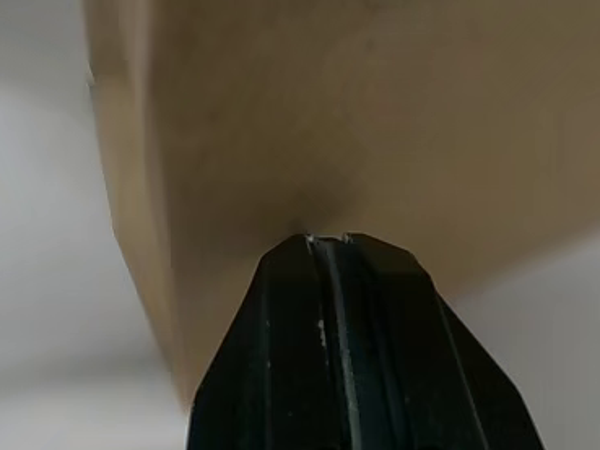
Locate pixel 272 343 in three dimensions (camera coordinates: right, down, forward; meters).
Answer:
(-0.003, 0.012, 0.067)

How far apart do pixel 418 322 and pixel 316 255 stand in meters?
0.017

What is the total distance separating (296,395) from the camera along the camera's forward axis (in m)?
0.062

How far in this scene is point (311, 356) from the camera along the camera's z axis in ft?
0.214

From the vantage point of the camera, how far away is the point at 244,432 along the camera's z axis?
0.203 feet

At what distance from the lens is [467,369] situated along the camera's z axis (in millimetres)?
67

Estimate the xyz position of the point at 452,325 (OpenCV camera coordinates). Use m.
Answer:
(0.017, 0.011, 0.072)

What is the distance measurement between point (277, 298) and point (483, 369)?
0.023 m

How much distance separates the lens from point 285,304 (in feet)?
0.235

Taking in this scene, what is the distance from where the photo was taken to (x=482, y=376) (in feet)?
0.221

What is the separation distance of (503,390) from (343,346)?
0.016m

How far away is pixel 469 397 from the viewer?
0.208 feet

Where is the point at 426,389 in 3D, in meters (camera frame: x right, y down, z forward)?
(0.012, 0.016, 0.063)

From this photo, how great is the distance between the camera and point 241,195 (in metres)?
0.082

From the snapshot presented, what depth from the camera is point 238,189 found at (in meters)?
0.081
